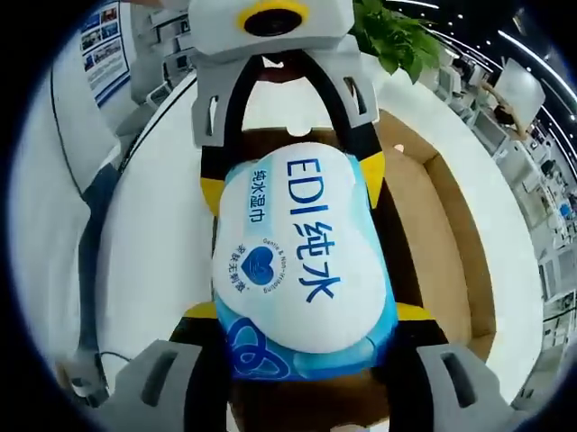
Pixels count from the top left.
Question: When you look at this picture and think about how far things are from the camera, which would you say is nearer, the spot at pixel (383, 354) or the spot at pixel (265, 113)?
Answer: the spot at pixel (383, 354)

